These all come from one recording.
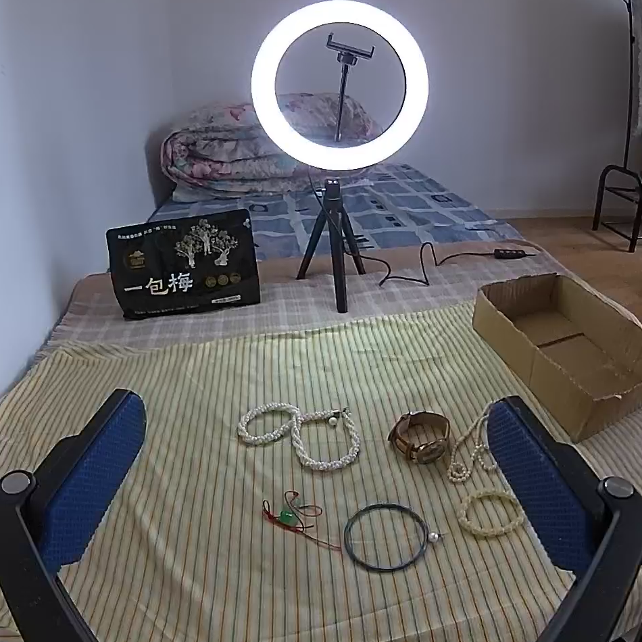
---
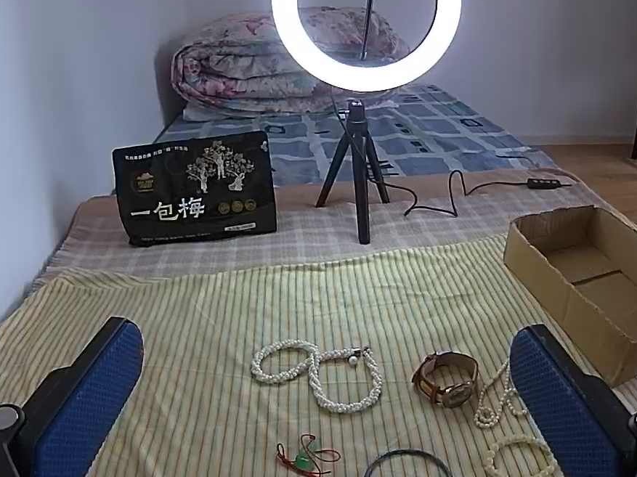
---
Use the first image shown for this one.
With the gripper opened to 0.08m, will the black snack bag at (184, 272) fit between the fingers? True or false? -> false
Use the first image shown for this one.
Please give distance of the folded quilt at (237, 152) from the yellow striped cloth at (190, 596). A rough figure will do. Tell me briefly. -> About 1.24m.
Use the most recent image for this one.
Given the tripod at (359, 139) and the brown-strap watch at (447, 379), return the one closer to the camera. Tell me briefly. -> The brown-strap watch.
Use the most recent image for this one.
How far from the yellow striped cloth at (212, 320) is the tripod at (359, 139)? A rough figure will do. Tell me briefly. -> Straight line: 0.33m.
